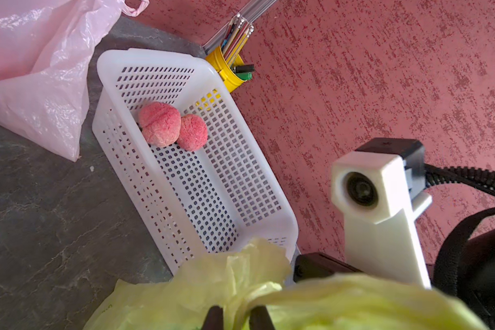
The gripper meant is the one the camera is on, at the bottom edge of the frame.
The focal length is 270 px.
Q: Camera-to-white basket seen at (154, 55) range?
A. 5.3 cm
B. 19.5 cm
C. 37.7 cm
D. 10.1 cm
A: C
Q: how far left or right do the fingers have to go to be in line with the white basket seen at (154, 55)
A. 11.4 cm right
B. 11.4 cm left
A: B
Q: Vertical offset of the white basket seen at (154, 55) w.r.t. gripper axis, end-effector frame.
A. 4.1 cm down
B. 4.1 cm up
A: B
